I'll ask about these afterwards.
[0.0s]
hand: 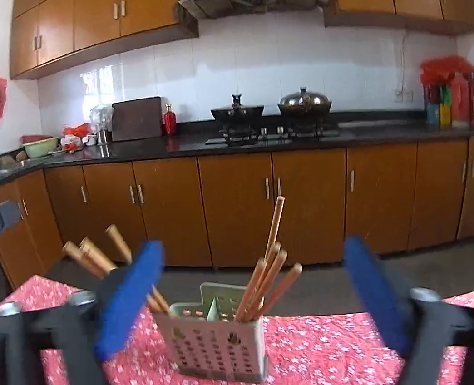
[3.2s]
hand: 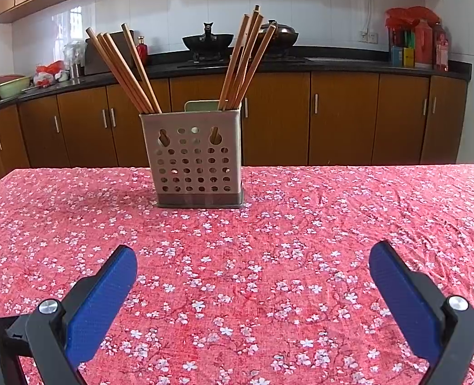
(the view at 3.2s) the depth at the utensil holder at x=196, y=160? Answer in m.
About 0.38 meters from the camera.
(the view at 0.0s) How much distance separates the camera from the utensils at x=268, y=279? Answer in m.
0.22 meters from the camera.
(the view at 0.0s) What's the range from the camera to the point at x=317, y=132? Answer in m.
About 1.50 meters from the camera.
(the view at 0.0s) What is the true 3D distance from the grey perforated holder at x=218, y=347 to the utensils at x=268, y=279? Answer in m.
About 0.16 meters apart.
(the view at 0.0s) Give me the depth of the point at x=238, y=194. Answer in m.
Maybe 1.47 meters.
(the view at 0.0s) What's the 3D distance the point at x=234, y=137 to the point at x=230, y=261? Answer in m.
0.73 meters or so.
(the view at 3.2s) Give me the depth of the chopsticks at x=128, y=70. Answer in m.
0.29 meters, roughly.
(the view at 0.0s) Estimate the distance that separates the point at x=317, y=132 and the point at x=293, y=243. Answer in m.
I'd say 0.64 meters.
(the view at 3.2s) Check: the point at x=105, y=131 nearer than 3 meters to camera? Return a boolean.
true
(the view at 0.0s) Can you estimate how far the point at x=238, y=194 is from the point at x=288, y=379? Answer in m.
I get 1.17 meters.
